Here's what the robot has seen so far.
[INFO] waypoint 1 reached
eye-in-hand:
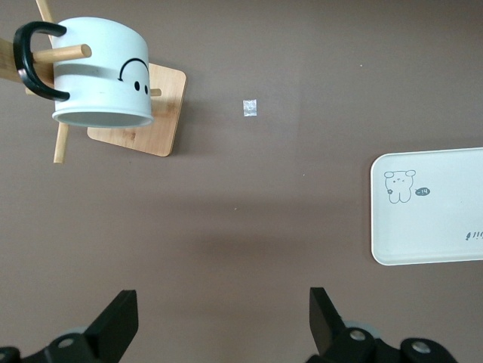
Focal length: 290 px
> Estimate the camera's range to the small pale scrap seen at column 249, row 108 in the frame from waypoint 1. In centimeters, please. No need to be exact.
54 centimetres.
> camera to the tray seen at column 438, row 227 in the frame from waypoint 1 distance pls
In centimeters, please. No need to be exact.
57 centimetres.
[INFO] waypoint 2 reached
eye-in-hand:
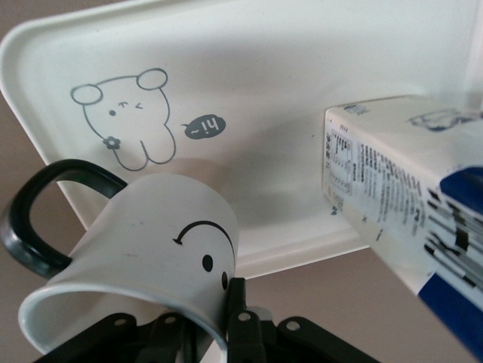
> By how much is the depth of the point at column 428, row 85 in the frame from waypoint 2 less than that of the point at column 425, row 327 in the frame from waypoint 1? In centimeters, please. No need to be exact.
39 centimetres.
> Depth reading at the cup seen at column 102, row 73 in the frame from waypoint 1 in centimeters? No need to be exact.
26 centimetres.
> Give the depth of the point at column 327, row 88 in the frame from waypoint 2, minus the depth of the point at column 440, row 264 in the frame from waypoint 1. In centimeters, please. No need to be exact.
-38 centimetres.
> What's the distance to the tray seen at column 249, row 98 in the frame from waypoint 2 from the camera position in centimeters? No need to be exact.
20 centimetres.
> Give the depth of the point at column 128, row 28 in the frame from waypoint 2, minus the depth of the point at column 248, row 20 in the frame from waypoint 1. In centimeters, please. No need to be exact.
-36 centimetres.
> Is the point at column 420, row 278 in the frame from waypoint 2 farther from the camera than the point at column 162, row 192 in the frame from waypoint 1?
No.
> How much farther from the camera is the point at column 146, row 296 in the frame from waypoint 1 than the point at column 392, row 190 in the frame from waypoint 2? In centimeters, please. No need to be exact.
44 centimetres.
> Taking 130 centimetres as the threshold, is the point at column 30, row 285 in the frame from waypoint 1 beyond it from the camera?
No.
